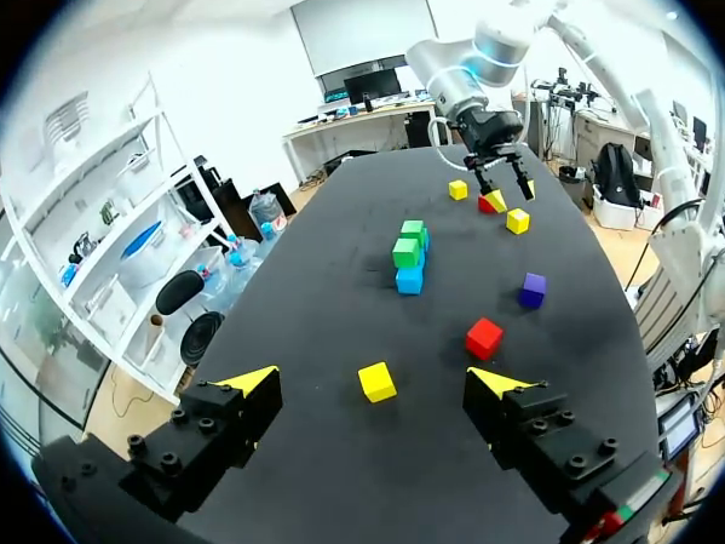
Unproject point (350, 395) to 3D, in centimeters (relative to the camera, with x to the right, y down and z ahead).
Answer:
(-1.5, 14.1, 26.7)

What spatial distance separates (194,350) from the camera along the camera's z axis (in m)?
0.949

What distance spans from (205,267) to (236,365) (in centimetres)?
119.2

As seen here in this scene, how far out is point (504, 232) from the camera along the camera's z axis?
39.4cm

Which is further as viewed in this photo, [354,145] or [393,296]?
[354,145]

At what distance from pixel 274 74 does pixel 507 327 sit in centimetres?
352.0

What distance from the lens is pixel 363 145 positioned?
3.195 meters

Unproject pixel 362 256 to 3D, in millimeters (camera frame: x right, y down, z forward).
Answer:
(0, -28, 451)

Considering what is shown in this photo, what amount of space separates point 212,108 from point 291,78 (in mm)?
1364

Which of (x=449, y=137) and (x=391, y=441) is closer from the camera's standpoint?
(x=391, y=441)

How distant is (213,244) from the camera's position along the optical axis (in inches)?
71.33

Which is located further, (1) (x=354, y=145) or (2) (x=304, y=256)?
(1) (x=354, y=145)

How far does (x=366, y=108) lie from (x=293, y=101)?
1.221 m

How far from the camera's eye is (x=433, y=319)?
0.314 m

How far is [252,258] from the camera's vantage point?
4.383 feet

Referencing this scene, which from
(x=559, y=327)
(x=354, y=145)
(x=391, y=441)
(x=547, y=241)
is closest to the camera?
(x=391, y=441)

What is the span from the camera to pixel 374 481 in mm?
187

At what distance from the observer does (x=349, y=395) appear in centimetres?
26.8

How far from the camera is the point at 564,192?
43.3cm

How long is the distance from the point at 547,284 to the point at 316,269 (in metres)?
0.385

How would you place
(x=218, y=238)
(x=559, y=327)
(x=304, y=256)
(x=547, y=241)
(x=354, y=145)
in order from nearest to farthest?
(x=559, y=327) < (x=547, y=241) < (x=304, y=256) < (x=218, y=238) < (x=354, y=145)

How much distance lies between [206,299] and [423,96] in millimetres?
2769

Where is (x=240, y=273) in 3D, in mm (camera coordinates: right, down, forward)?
(-647, 4, 1240)
